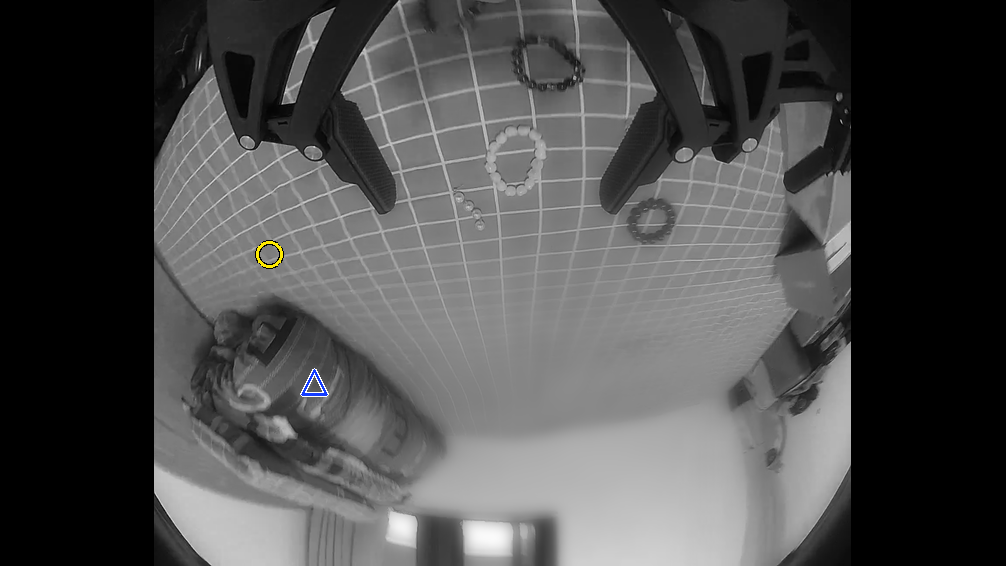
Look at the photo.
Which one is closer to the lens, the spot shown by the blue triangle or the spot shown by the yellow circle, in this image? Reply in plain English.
The closer one is the spot shown by the yellow circle.
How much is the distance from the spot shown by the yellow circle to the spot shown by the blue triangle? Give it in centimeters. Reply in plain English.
Just about 26.0 centimetres.
